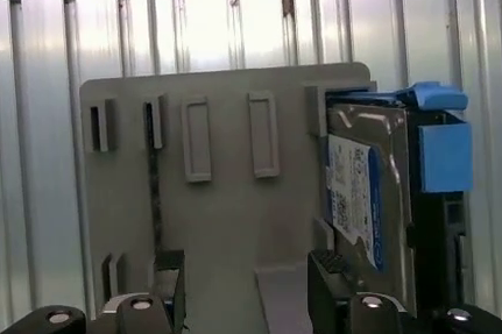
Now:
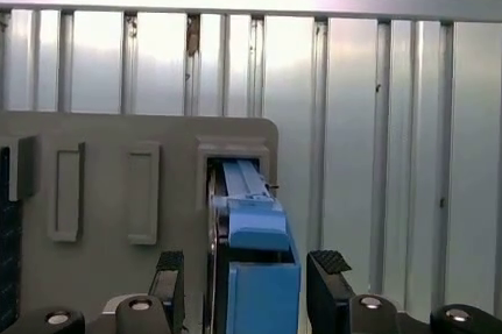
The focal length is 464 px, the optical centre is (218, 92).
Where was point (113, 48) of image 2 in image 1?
[220, 15]
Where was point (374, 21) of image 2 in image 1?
out of view
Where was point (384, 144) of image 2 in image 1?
[458, 76]
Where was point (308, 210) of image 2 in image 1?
hidden
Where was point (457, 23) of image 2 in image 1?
out of view
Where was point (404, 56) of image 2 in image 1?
out of view
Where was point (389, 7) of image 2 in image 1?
out of view
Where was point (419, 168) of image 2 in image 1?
[490, 92]
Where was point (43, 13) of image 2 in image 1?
out of view
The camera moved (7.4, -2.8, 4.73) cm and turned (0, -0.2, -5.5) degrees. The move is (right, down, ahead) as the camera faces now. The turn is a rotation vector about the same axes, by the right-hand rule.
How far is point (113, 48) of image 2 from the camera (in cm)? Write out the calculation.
Same point in image 1: (220, 15)
Lens distortion: small
Corrected for the turn = (220, 15) rotated by (0, 0.2, 5.5) degrees = (229, 16)
Disparity in x = 229 - 113 = 116 px
Pixels from centre = 229 - 218 = 11 px
Depth = (focal length * move right - pixels from centre * move ahead) / disparity = (464 * 7.4 - 11 * 4.73) / 116 = (3433.6 - 52.03) / 116 = 3381.57 / 116 = 29.2 cm
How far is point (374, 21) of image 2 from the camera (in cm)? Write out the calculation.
Same point in image 1: out of view, so can't triangulate
Estimated depth ≈ 29.0 cm
